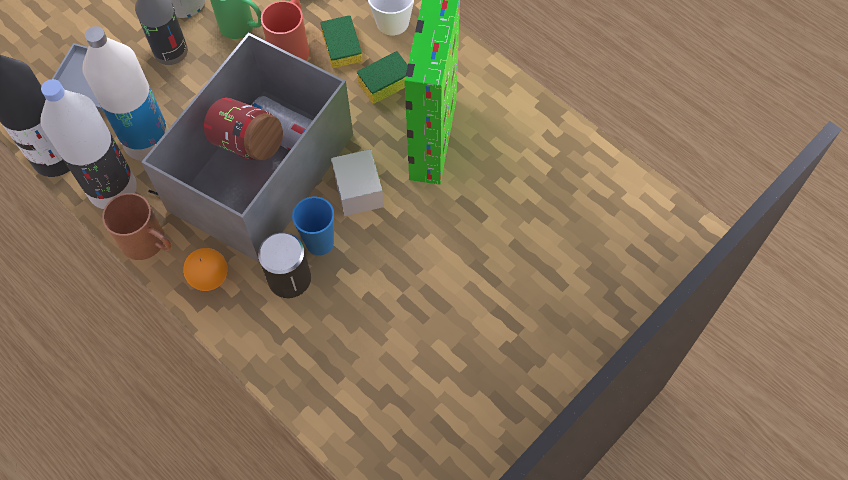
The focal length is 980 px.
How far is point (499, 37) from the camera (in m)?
2.919
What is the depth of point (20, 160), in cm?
179.0
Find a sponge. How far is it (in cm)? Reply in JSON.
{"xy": [341, 41], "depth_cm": 186.1}
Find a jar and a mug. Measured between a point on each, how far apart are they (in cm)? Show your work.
Jar: pixel (243, 129), depth ~ 158.9 cm
Mug: pixel (130, 219), depth ~ 171.6 cm
Gap across the image ~ 26.3 cm
Depth gap = 171.6 - 158.9 = 12.7 cm
Straight-line distance = sqrt(gap across the image**2 + depth gap**2) = sqrt(26.3**2 + 12.7**2) = 29.2 cm
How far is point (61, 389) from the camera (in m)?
2.456
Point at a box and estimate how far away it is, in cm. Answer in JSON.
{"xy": [431, 88], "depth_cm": 149.4}
